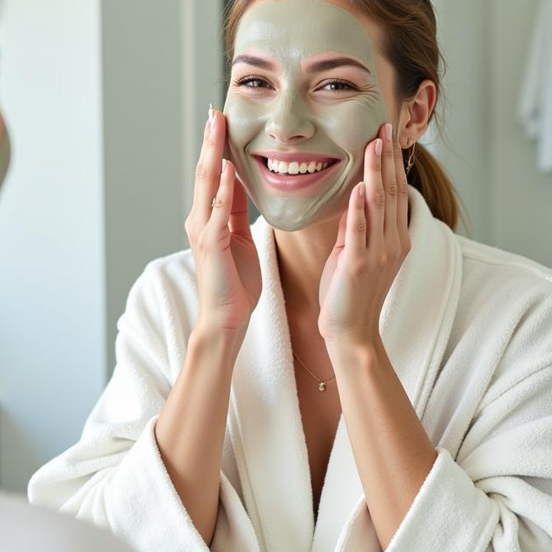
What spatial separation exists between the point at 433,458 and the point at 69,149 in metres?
0.52

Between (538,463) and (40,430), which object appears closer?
(538,463)

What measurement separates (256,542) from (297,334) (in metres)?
0.20

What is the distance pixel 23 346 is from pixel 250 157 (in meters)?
0.36

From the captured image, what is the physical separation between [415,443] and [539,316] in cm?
17

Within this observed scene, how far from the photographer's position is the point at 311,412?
1.07 metres

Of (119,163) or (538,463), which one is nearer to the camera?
(538,463)

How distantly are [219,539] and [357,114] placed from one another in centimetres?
43

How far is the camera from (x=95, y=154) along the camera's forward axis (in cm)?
121

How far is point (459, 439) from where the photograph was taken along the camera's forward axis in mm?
1024

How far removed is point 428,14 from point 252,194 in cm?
23

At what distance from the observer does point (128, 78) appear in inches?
46.5

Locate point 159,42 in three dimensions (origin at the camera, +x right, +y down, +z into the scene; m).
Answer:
(-0.12, -0.24, 1.16)

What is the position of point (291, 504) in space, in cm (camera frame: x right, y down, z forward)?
(1, 22, 107)

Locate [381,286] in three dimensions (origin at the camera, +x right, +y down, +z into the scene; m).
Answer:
(0.10, 0.01, 1.04)

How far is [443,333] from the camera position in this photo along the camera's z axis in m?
1.04

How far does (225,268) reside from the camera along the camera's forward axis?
107cm

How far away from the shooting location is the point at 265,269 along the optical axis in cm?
109

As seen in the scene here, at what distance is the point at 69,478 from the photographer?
1132 millimetres

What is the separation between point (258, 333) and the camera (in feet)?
3.57
